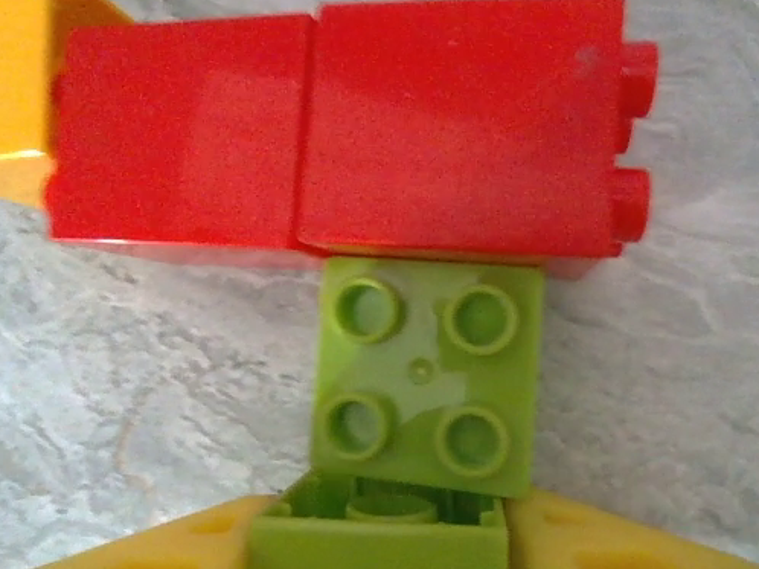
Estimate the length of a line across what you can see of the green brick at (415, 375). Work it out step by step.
Physical size ≈ 3.0 cm
Endpoints: (319, 369), (535, 383)
Size in the image = √((535 - 319)² + (383 - 369)²) = 216 px
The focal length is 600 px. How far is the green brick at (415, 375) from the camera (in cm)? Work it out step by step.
Depth = focal length · physical size / size in the image = 600 · 3.0 / 216 = 8.3 cm
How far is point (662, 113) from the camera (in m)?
0.10
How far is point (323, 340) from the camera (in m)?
0.09
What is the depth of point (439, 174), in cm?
7.3
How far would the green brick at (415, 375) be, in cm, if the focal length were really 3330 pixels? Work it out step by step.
Depth = focal length · physical size / size in the image = 3330 · 3.0 / 216 = 46.2 cm
